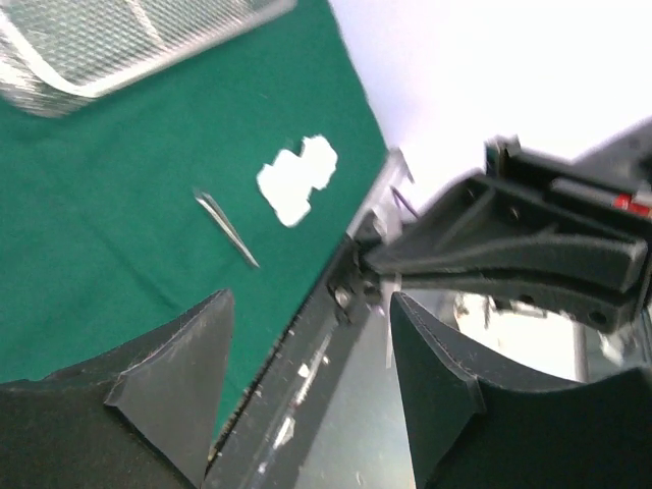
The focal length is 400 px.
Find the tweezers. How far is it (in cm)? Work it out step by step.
Position in the image: (202, 198)
Edge pixels: (195, 188), (259, 265)
Apparent size = √((259 - 195)² + (265 - 188)²) = 100 px
Actual size ≈ 11.6 cm
Depth = focal length · actual size / apparent size = 400 · 11.6 / 100 = 46.4 cm
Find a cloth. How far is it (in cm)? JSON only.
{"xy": [112, 250], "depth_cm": 34.0}
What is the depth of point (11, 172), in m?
0.287
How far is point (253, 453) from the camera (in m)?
0.437
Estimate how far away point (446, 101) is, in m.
0.747
